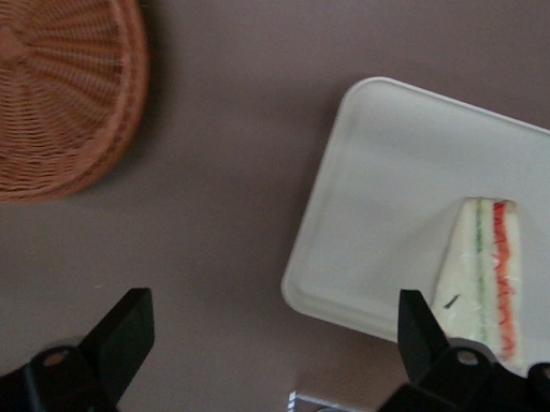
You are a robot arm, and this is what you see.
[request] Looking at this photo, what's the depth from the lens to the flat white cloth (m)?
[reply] I don't see any flat white cloth in this image.
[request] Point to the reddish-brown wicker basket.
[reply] (39, 47)
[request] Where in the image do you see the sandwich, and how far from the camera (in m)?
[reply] (485, 273), 0.377 metres
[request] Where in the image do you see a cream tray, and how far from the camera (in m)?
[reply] (393, 188), 0.405 metres
